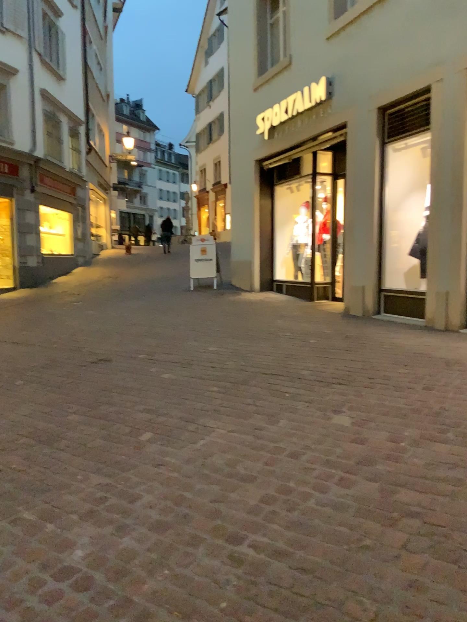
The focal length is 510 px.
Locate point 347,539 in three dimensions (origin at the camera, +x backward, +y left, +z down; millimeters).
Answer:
(-2035, -456, 932)

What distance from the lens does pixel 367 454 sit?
2.71 meters

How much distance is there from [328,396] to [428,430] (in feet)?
2.76

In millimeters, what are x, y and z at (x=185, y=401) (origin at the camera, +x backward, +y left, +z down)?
(-3828, 355, 721)

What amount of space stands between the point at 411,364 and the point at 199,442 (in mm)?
1968

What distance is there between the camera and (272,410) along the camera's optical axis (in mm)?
3463

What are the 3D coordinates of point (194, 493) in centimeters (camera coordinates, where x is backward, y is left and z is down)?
(-250, 18, 92)

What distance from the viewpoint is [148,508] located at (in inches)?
95.0

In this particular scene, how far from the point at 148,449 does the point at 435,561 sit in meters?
1.73

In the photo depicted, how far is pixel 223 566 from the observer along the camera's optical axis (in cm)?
195

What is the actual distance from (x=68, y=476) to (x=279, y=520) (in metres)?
1.26

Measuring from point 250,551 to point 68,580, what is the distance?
27.7 inches

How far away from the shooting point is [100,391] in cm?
427

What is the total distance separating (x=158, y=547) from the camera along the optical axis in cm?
211

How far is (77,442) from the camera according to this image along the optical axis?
3.28 m

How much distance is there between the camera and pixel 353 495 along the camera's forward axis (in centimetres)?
234

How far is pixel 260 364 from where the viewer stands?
4.52m
